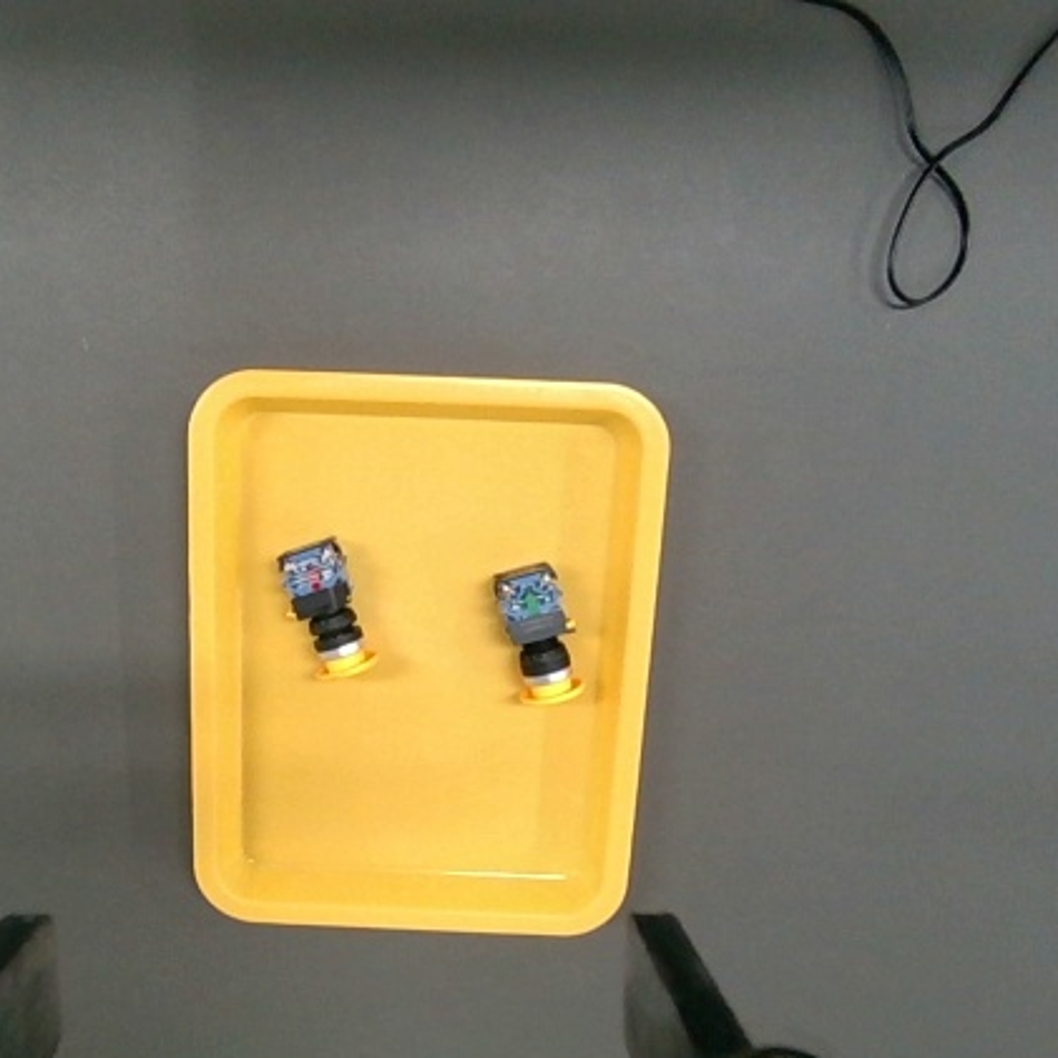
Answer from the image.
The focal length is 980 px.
(1) Depth to the yellow tray at [398, 797], please. [inches]
Solution: About 24.0 inches.
(2) Could you tell me the width of the yellow tray at [398, 797]? [inches]
Solution: About 10.4 inches.
